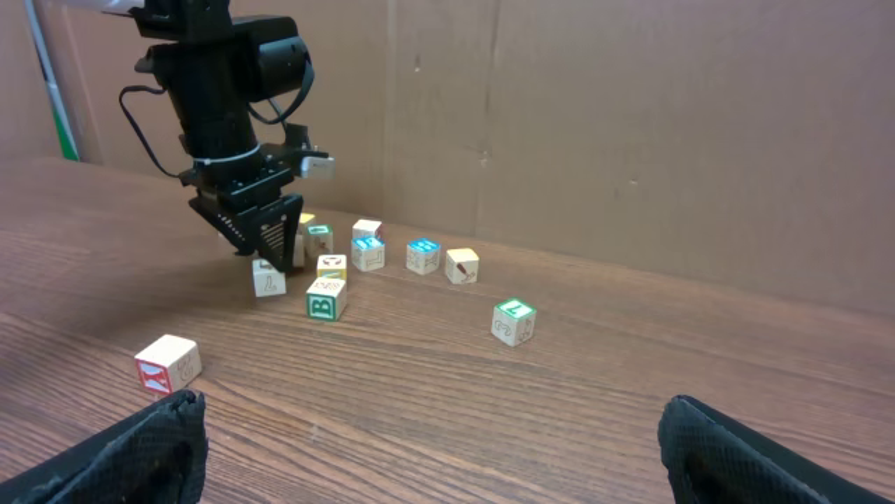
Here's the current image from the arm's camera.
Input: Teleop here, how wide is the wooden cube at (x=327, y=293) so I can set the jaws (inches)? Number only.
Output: 1.5
